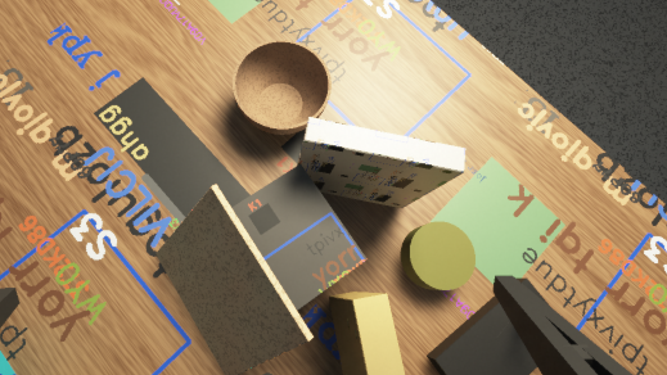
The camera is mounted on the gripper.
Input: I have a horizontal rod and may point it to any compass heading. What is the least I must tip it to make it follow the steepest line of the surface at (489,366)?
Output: About 0 degrees
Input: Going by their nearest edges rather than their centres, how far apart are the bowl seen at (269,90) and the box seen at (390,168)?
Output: About 23 mm
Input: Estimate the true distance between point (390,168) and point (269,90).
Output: About 164 mm
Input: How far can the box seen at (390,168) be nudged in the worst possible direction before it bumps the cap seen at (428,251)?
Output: About 20 mm
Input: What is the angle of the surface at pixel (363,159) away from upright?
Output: About 0 degrees
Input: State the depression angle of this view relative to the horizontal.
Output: About 75 degrees
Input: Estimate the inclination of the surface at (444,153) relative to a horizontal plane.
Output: About 0 degrees
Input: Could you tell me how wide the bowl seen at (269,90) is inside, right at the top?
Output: About 78 mm
